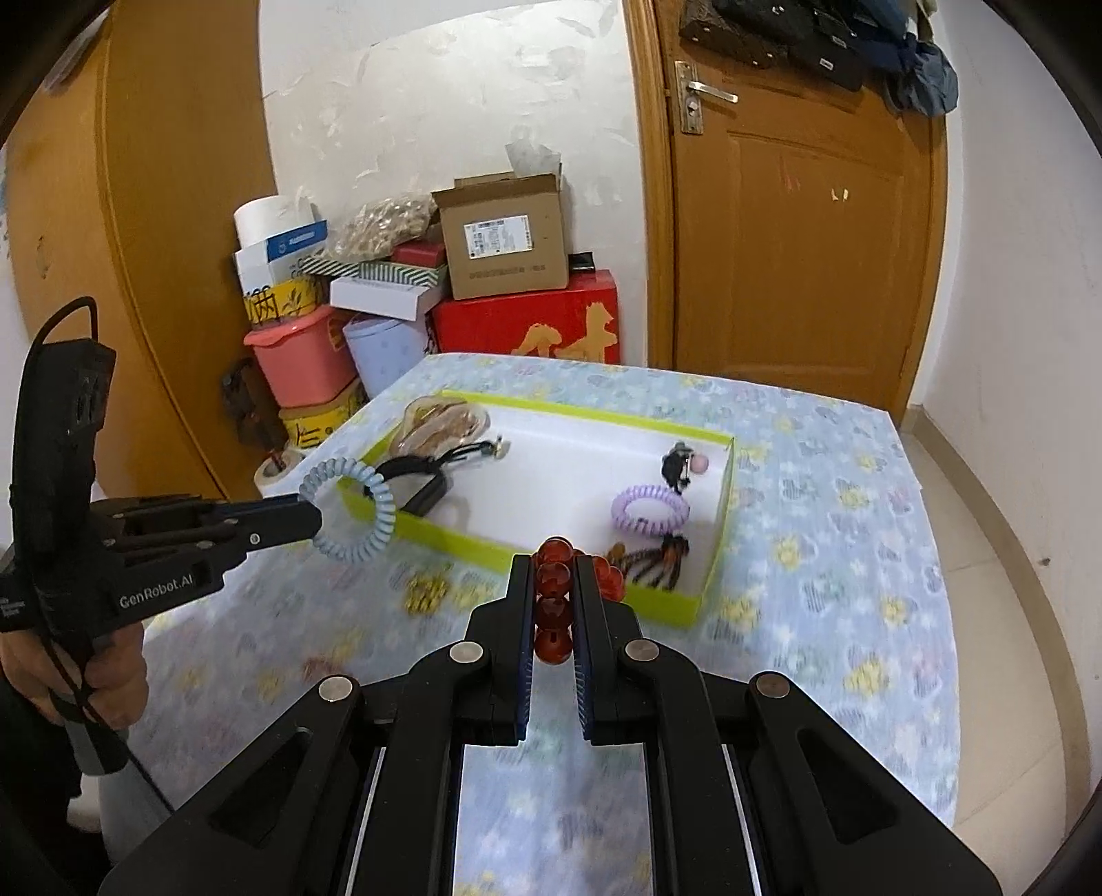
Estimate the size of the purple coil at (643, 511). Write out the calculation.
Actual size ≈ 5.4 cm
Opposite edges: (611, 511), (689, 511)
Size in the image = 689 − 611 = 78 px
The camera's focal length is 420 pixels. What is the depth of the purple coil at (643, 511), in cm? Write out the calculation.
Distance from the camera = focal length × actual size / size in the image = 420 × 5.4 / 78 = 29.1 cm
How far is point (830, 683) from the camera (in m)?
0.173
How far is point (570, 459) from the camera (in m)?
0.350
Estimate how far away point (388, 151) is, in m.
0.759
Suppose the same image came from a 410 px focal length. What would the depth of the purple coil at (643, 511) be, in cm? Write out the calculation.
Distance from the camera = focal length × actual size / size in the image = 410 × 5.4 / 78 = 28.4 cm
